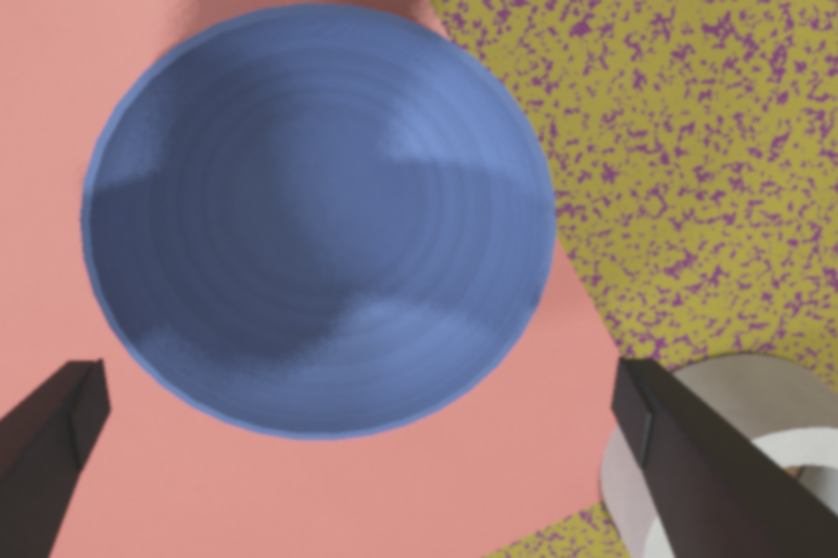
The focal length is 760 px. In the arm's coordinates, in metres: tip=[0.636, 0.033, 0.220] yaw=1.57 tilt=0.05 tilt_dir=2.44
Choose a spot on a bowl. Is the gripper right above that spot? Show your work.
Bowl: pixel (317, 222)
Going straight down, the gripper lands at: (349, 187)
Offset right in the picture ≈ -0.012 m
Offset up in the picture ≈ -0.014 m
Picture right, in the arm's axes = (cos(yaw), sin(yaw)) = (cos(1.57), sin(1.57)) = (0.001, 1.000)
Picture up, in the arm's axes = (-sin(yaw), cos(yaw)) = (-1.000, 0.001)
Move = offset right * picture right + offset up * picture up = -0.012 * (0.001, 1.000) + (-0.014) * (-1.000, 0.001) = (0.014, -0.012) m
Target = tip + move = (0.636, 0.033) + (0.014, -0.012) = (0.650, 0.021) m
Length of the move = sqrt(0.014^2 + (-0.012)^2) = 0.018 m
Lined up (within 0.02 m)? 0.018 < 0.02, so yes
